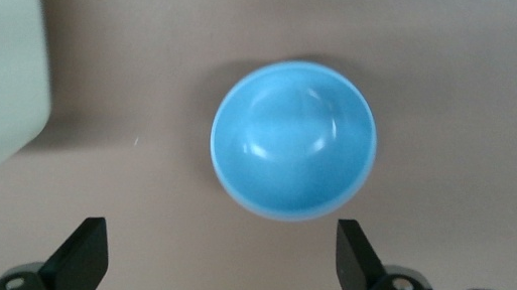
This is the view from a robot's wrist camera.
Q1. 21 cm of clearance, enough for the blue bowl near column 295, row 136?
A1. yes

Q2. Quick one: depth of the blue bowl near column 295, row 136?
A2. 35 cm or so.

